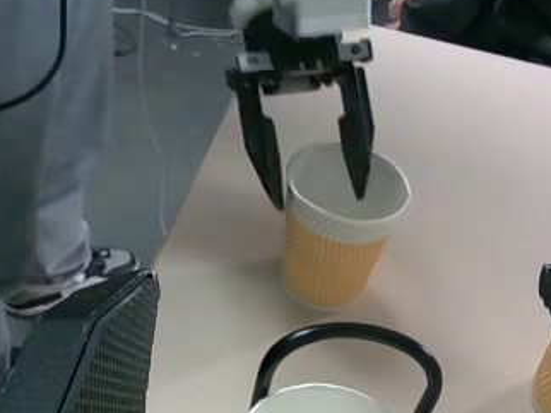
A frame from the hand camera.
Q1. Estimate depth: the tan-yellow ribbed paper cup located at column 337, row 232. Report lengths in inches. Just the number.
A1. 14.4

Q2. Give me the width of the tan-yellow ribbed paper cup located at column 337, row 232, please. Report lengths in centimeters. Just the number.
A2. 5.9

